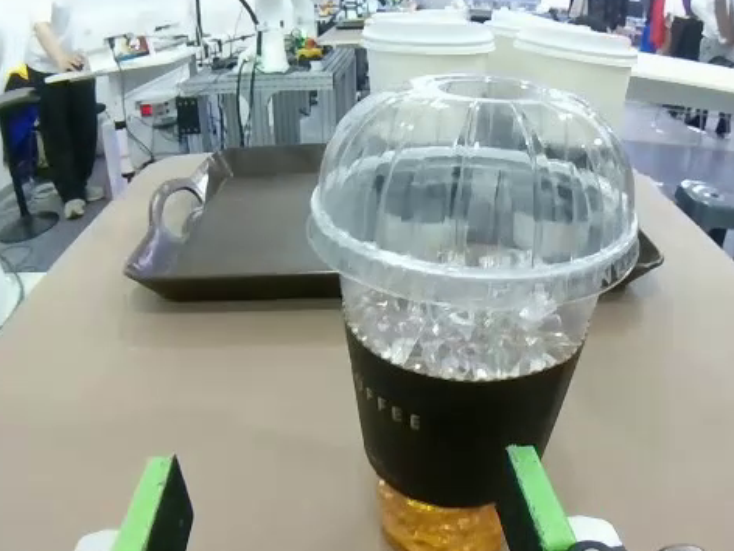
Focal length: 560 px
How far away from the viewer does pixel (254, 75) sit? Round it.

202 centimeters

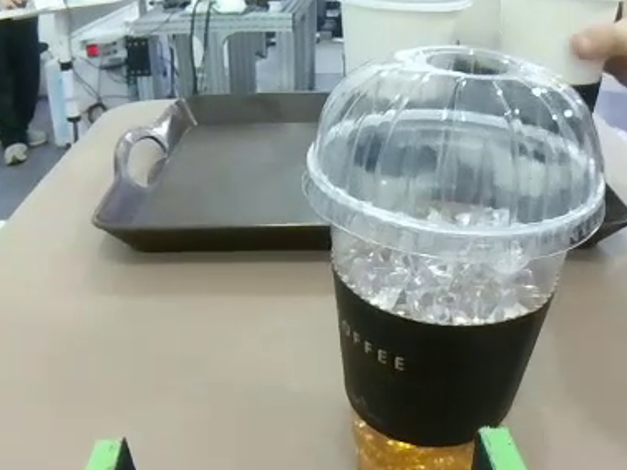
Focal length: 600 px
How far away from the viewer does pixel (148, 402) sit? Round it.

29 centimeters

